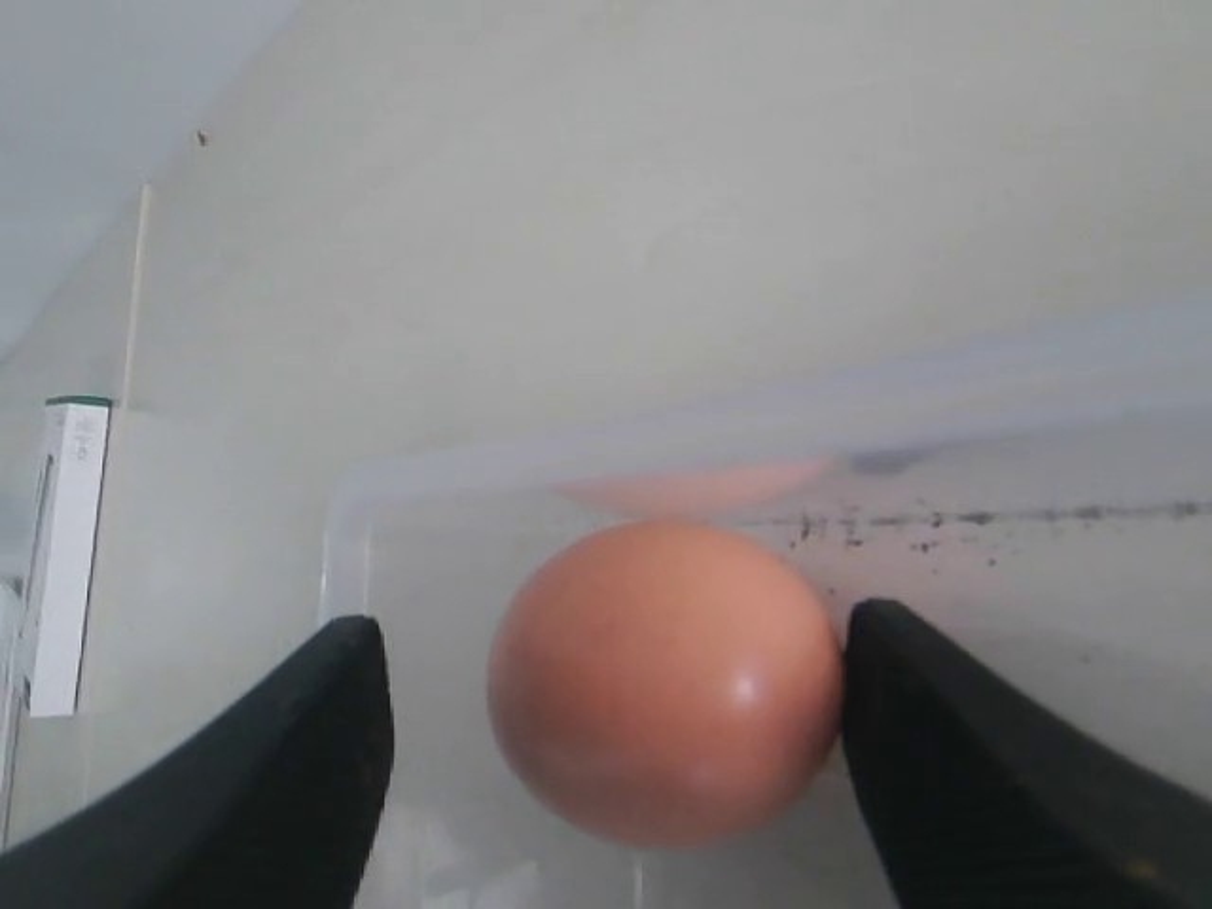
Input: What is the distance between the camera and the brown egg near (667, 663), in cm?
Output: 10.5 centimeters.
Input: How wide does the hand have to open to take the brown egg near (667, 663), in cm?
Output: 4.3 centimeters.
